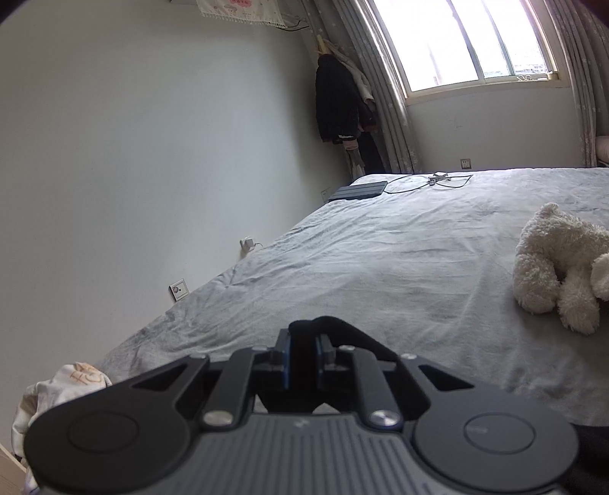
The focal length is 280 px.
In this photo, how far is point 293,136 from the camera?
193.1cm

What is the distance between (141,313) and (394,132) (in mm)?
2142

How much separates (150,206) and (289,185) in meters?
0.991

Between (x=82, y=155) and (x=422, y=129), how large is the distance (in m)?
2.324

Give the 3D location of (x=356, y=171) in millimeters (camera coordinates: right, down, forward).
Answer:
(470, -822, 2282)

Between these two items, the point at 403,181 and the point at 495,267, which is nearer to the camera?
the point at 495,267

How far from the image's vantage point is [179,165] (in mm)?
1340

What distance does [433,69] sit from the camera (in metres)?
1.712

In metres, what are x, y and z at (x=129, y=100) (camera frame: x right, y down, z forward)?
(-0.879, -0.857, 1.071)

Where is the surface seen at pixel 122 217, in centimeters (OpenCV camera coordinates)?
(-84.7, -24.1, 114.4)

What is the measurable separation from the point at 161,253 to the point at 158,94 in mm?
876

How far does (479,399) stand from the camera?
58 mm

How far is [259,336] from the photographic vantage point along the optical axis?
0.489 m

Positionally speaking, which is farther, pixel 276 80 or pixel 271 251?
pixel 276 80

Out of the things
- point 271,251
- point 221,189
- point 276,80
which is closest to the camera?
point 271,251

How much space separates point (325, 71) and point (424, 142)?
0.986 meters

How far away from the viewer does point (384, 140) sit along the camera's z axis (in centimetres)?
209.0

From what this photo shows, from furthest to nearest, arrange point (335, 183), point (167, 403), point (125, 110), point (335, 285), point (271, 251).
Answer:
point (335, 183) > point (125, 110) > point (271, 251) > point (335, 285) > point (167, 403)

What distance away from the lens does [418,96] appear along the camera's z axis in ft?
6.070

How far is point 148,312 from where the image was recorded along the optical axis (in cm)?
126.2

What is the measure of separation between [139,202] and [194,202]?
30.9 centimetres

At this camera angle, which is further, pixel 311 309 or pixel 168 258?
pixel 168 258

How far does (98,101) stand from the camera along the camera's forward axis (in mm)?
948
